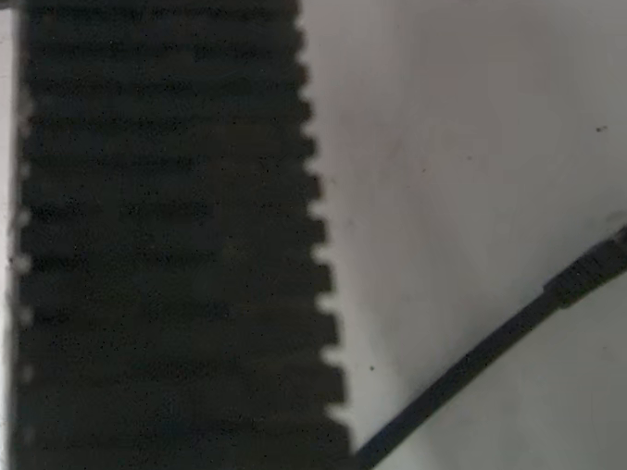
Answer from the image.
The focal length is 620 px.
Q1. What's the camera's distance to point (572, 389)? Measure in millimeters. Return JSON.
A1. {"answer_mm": 240}

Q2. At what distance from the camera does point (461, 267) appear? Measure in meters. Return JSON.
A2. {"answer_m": 0.240}

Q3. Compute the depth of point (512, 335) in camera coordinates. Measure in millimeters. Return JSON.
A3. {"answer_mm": 236}

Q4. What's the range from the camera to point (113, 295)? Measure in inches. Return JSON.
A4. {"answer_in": 1.9}

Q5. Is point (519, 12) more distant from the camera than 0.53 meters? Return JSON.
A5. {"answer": false}

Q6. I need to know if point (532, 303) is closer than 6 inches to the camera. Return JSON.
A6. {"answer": false}

